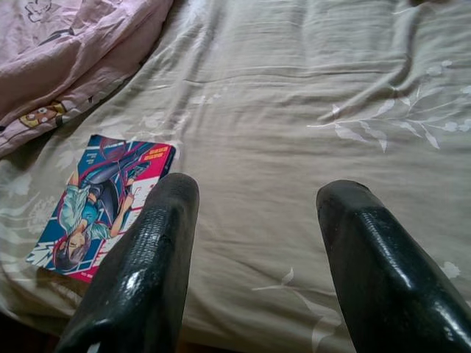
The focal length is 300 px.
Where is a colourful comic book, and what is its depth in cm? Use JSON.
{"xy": [103, 199], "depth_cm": 42.0}
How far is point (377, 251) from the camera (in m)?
0.06
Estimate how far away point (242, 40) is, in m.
0.51
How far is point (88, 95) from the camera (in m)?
0.50
